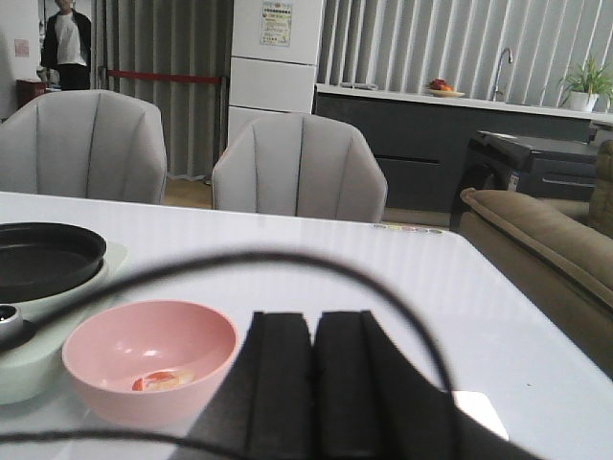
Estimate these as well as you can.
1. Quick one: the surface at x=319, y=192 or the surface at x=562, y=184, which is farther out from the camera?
The surface at x=562, y=184
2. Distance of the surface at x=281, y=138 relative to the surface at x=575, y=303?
872 mm
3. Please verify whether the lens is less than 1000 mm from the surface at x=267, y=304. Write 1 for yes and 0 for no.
1
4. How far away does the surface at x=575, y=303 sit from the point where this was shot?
1131 mm
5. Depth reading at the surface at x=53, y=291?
435 mm
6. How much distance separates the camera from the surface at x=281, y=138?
1384 mm
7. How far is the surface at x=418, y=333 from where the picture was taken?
554 mm
